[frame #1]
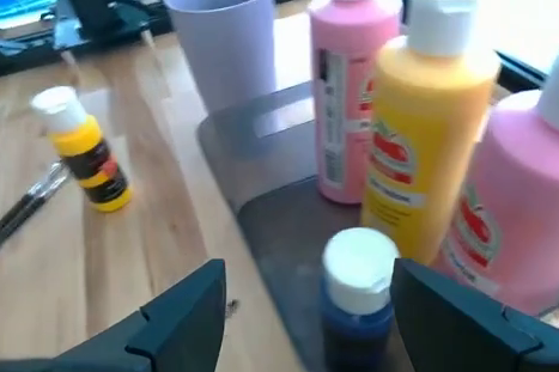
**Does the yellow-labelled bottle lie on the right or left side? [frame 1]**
left

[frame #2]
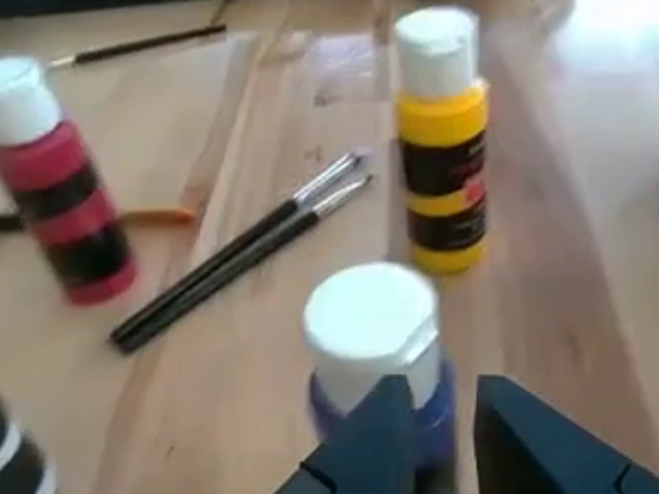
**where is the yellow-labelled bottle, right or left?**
right

